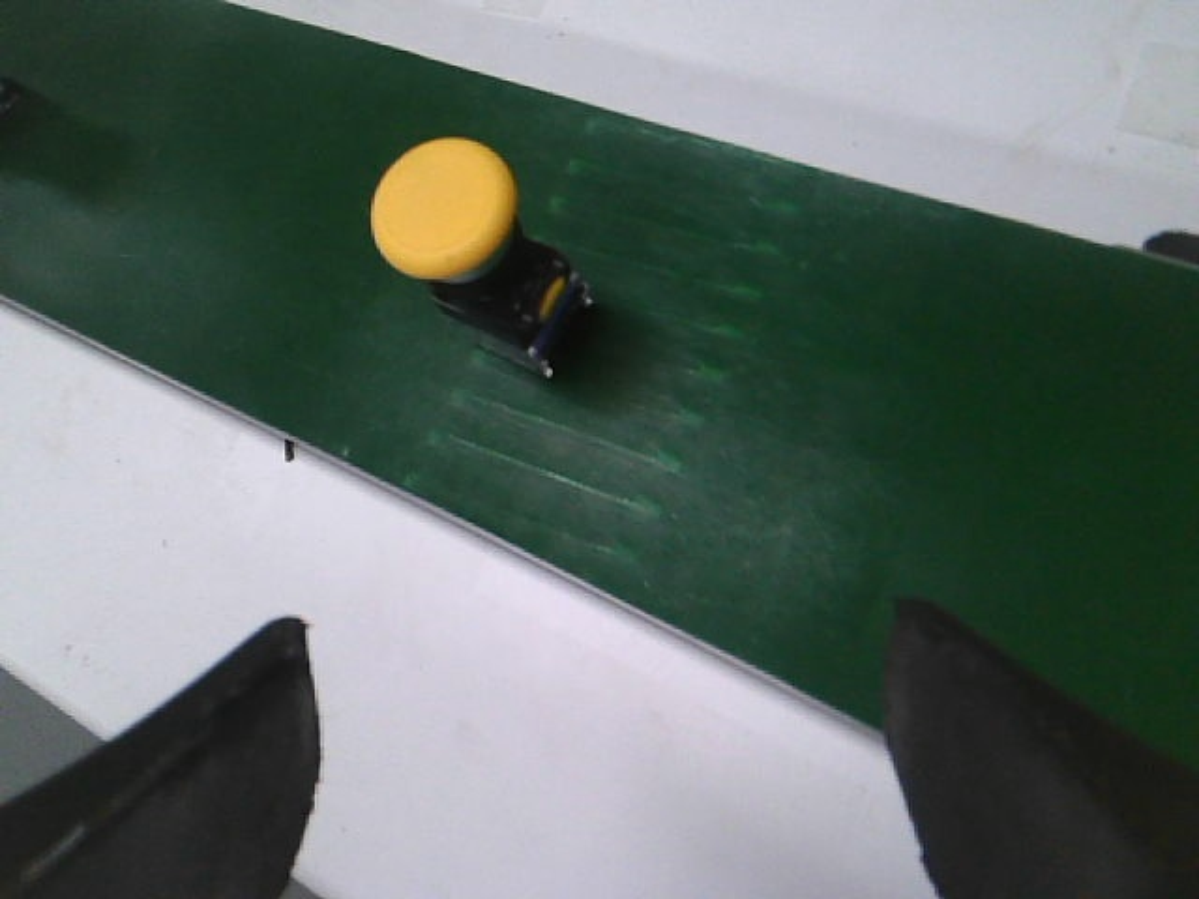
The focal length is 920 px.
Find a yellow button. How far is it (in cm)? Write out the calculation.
Location: (443, 210)
Edge pixels: (371, 208), (516, 208)
Size in pixels = 516 − 371 = 145 px
Physical size ≈ 3.7 cm
Depth = focal length × physical size / size in pixels = 920 × 3.7 / 145 = 23.5 cm
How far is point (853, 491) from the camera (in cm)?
25.8
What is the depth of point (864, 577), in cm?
25.0
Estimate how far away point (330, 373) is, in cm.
31.2
